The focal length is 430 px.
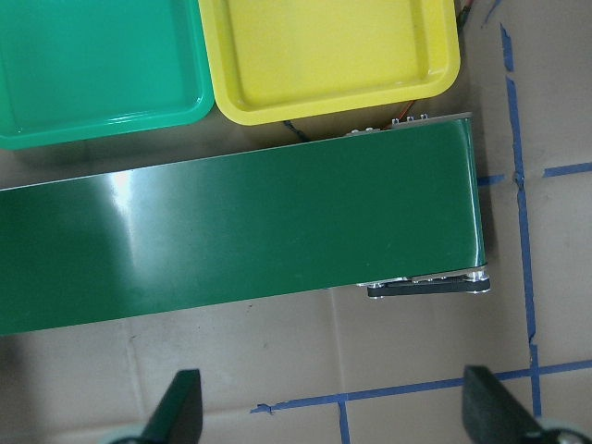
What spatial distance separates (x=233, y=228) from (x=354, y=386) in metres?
0.255

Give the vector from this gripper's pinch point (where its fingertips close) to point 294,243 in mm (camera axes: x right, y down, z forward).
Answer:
(-18, -35, 272)

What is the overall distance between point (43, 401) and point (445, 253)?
511 millimetres

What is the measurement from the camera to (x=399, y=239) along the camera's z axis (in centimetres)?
43.1

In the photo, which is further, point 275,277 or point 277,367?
point 277,367

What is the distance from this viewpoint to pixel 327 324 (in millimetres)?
516

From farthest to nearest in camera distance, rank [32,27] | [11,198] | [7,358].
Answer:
[7,358]
[32,27]
[11,198]

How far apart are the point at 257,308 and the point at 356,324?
12.1cm

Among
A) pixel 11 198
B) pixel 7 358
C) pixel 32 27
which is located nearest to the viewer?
pixel 11 198

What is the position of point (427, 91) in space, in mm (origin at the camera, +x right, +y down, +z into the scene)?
(136, -138, 459)

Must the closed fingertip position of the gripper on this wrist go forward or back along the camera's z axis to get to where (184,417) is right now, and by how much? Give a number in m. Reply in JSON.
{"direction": "back", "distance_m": 0.036}

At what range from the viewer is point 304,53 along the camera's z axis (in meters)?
0.478

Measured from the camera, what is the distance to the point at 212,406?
0.527 metres

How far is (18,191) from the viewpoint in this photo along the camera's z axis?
422mm

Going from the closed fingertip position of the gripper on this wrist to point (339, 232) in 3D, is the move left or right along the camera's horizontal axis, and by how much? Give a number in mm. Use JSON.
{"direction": "right", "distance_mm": 28}

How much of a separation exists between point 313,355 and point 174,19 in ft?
1.376

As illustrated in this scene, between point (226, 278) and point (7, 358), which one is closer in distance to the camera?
point (226, 278)

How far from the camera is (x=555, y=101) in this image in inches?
19.15

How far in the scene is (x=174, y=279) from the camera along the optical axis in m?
0.435

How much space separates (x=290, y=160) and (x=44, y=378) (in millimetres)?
409

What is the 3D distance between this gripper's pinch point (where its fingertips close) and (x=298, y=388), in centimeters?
39.4

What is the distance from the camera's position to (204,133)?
489 mm

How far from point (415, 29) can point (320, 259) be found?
27.8 centimetres

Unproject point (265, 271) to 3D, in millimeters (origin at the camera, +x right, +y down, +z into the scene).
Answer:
(-37, 53, 434)

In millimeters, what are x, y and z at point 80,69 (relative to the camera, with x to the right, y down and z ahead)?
(-247, -167, 478)

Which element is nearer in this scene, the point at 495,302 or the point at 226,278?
the point at 226,278

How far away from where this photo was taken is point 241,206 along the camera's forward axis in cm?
42.7
